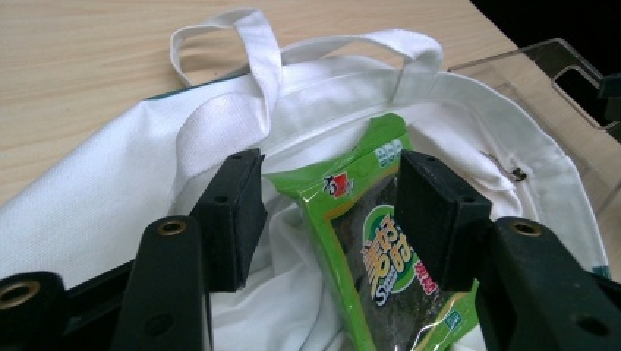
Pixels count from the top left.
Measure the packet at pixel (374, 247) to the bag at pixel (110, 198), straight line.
about 13.1 centimetres
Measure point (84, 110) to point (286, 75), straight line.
about 14.9 centimetres
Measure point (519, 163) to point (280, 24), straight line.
about 26.9 centimetres
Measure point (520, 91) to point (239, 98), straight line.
about 47.6 centimetres
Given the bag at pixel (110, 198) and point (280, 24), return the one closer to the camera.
the bag at pixel (110, 198)
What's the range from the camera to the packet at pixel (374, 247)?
about 17.7 centimetres
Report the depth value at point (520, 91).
about 46.1 centimetres
